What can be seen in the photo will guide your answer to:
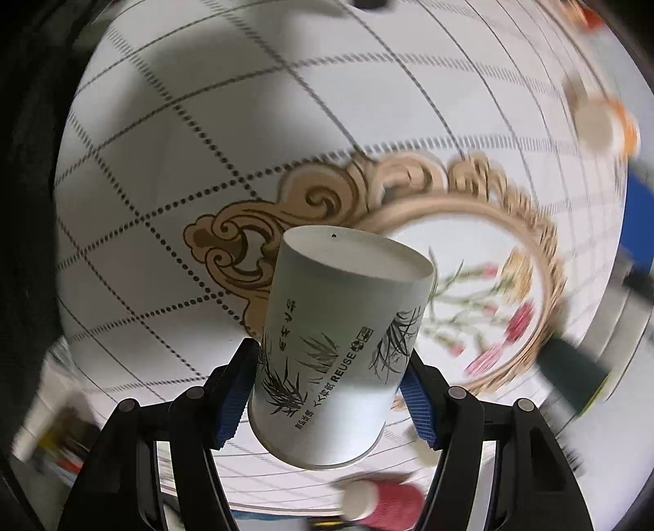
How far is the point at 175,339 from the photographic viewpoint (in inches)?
5.21

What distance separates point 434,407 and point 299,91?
0.438 feet

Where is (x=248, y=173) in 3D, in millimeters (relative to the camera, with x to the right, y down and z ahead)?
(-33, -47, 103)

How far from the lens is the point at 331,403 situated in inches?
2.95

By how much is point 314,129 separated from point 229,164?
0.135 feet

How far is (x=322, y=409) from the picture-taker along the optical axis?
76mm

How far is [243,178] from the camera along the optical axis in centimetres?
10.4

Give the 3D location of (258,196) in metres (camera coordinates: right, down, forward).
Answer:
(-0.029, -0.037, 0.108)

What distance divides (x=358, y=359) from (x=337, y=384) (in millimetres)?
11

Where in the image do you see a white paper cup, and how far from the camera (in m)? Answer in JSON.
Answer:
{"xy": [339, 351], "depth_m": 0.069}

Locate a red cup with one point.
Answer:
(384,500)

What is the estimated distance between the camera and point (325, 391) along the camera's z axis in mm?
73

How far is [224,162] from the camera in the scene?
10.0cm

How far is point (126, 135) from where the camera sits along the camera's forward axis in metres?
0.08

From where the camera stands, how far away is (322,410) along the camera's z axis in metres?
0.08
